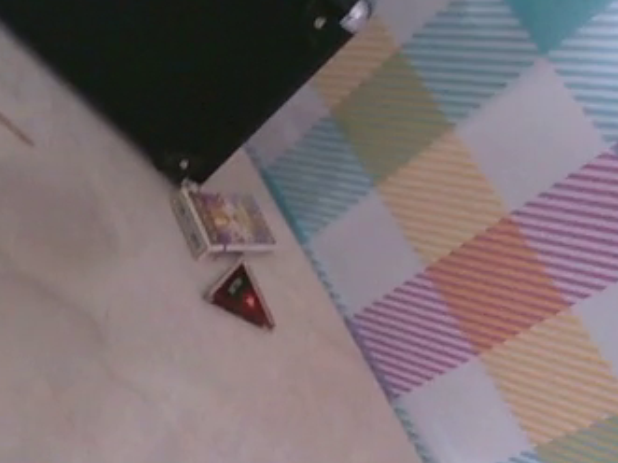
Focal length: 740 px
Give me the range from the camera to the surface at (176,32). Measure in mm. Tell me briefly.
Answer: Along the camera's viewing axis, the surface at (176,32) is 535 mm out.
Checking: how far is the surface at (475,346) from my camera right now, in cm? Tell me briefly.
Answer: Measured from the camera, the surface at (475,346) is 65.2 cm away.
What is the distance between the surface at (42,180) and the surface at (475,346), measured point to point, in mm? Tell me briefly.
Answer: The surface at (475,346) lies at a distance from the surface at (42,180) of about 386 mm.
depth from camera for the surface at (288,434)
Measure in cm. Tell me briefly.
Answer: Seen from the camera, the surface at (288,434) lies at a depth of 55.0 cm.
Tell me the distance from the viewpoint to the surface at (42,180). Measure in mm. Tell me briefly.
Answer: The surface at (42,180) appears at a camera distance of 515 mm.
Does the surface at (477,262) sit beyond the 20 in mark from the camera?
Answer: Yes.
